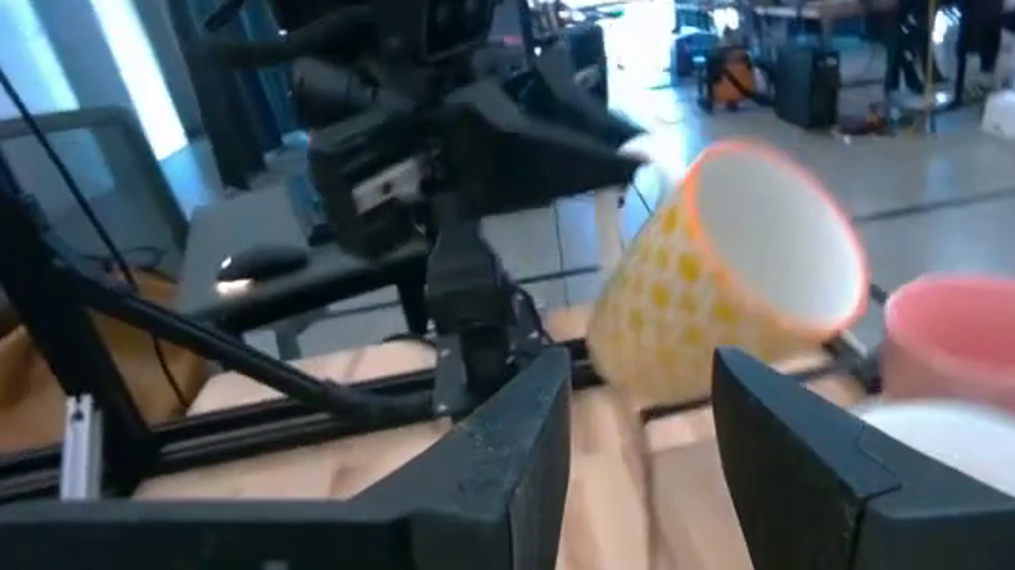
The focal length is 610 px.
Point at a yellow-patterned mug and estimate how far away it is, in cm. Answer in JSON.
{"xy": [711, 298], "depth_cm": 21.8}
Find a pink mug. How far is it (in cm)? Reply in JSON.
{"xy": [1004, 345], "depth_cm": 30.2}
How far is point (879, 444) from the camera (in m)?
0.07
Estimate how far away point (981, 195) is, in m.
2.77
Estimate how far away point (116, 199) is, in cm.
127.4
